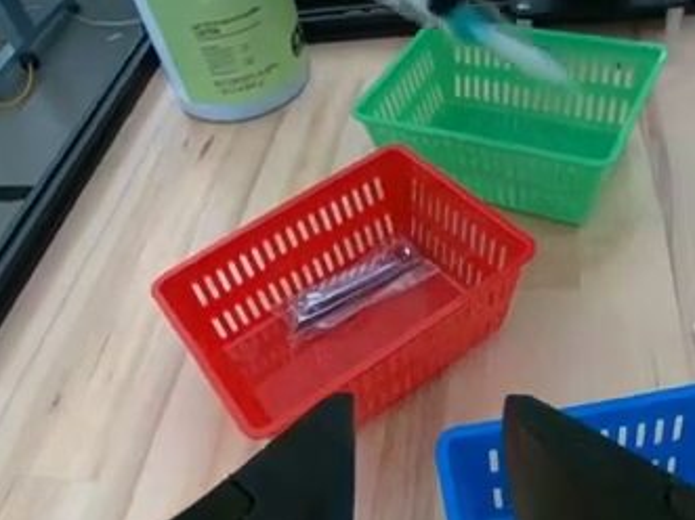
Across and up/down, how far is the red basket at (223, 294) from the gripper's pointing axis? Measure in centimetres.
left by 8.7cm, down by 5.6cm
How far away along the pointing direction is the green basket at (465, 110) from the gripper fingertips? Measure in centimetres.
38.9cm
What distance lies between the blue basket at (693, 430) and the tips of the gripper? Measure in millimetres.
186mm
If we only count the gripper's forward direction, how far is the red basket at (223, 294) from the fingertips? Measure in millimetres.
236mm
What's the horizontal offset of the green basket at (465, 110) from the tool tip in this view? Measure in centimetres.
right by 5.3cm
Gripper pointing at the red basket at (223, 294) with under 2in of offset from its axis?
no
